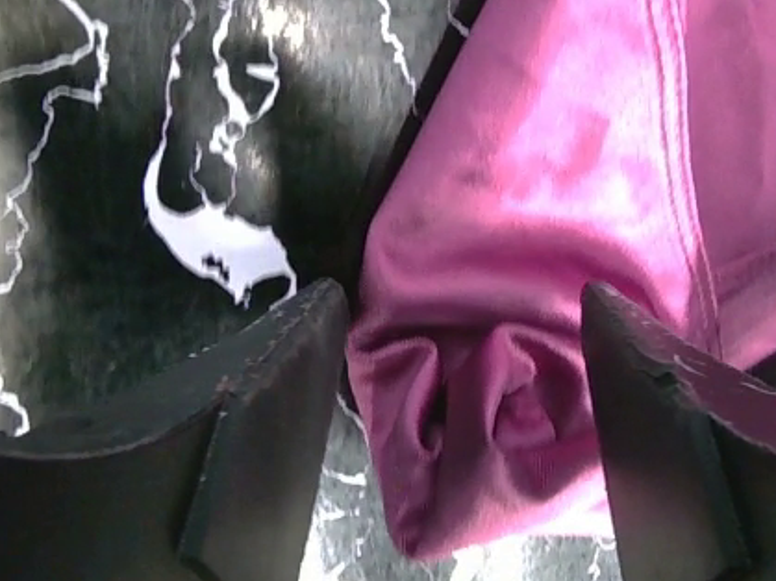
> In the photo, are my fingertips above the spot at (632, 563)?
Yes.
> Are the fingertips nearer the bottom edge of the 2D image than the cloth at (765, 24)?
Yes.
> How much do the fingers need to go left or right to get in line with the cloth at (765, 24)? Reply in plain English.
I'd say 7.8 cm right.
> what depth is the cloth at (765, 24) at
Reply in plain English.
I'd estimate 18.6 cm.
